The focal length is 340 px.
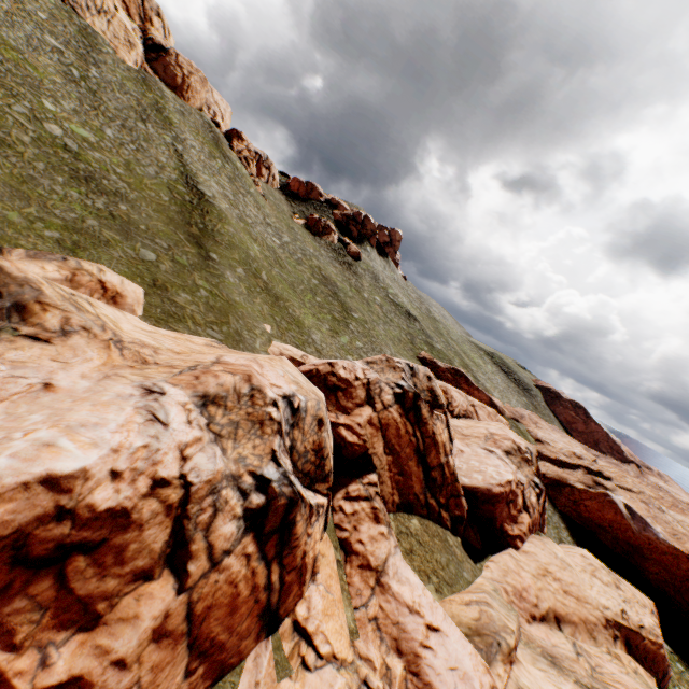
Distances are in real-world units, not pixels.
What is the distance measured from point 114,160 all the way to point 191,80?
33.5 metres

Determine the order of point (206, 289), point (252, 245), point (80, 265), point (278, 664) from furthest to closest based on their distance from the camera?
point (252, 245) → point (206, 289) → point (80, 265) → point (278, 664)

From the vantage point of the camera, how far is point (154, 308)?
22250 mm

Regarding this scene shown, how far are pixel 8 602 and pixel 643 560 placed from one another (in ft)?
187

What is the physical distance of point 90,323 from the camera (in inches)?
580

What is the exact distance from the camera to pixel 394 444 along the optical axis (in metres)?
24.1

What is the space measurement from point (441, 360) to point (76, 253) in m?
51.3

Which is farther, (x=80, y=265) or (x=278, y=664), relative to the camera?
(x=80, y=265)

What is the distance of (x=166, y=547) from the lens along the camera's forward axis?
371 inches

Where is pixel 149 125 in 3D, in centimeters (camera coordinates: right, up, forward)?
(-2184, 2448, 3850)

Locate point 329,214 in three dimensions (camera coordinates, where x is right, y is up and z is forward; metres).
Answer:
(-2.99, 26.69, 70.88)

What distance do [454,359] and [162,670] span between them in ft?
201

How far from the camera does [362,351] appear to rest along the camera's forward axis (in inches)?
1571

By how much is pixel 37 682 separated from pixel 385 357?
25110mm

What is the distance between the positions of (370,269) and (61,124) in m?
48.4

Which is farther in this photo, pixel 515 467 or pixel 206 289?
pixel 515 467

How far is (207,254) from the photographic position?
3059 cm

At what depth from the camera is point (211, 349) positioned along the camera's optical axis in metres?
19.4

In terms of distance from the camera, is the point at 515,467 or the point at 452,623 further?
the point at 515,467

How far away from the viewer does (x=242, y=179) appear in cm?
5147

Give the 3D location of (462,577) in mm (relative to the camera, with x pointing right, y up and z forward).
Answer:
(7651, -15128, 22359)

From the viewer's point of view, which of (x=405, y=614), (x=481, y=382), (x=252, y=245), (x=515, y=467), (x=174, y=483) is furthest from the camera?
(x=481, y=382)

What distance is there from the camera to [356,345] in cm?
4028
